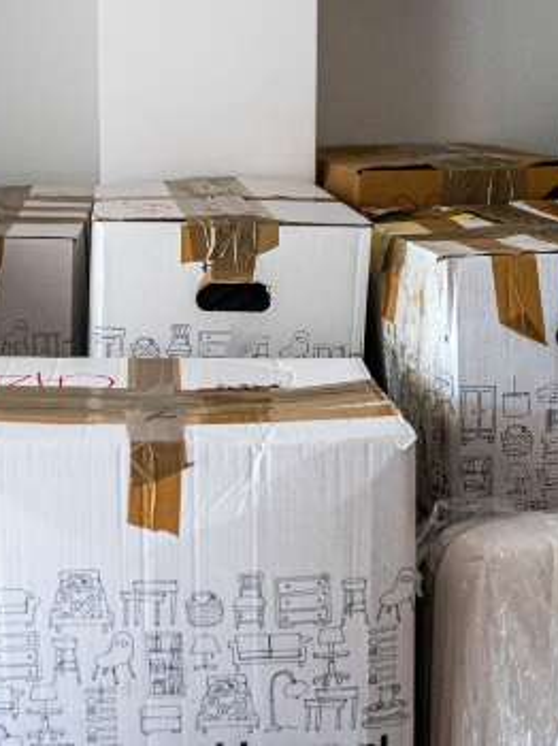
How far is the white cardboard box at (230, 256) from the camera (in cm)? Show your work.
Edge pixels: (89, 267), (370, 267)
Physical span ~ 34.6 cm
Apparent span = 370 - 89 = 281 px
Focal length ~ 1120 px
Distance from the camera = focal length * physical span / apparent span = 1120 * 34.6 / 281 = 137.9 cm
